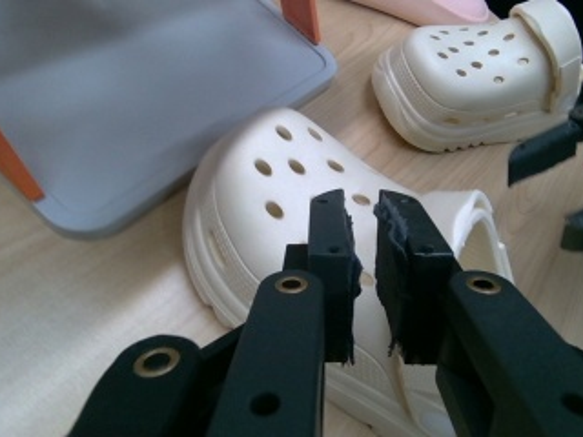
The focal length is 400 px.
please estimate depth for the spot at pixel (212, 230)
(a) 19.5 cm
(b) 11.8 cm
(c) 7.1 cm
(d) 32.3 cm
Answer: (a)
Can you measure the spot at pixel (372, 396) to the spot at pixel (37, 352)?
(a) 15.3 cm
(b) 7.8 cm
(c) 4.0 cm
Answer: (a)
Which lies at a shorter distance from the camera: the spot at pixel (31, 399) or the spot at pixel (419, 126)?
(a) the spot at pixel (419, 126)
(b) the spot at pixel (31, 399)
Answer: (b)
